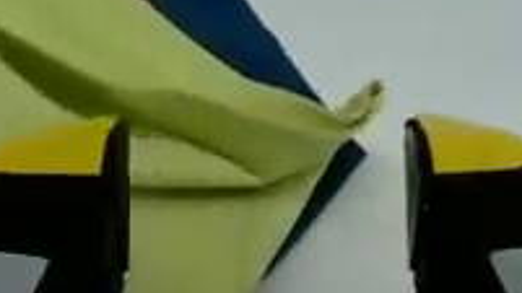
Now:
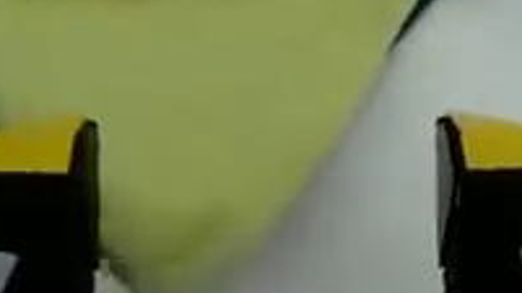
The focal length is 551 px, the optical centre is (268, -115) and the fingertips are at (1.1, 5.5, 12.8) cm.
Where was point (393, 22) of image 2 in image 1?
[261, 258]
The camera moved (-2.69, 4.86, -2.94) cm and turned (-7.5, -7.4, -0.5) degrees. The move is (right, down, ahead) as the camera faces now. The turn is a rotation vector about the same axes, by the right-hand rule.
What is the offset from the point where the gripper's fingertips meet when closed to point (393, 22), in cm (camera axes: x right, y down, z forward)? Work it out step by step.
Same point in image 1: (261, 258)
Lens distortion: too large to triangulate
Estimated depth ≈ 18.2 cm
Right of the camera ≈ 4.3 cm
Down from the camera ≈ 4.7 cm
Offset = (right, down, depth) - fingertips = (4.3, 4.7, 18.2) - (1.1, 5.5, 12.8) = (3.2, -0.8, 5.4) cm
Would the fingertips close on that exact spot? no
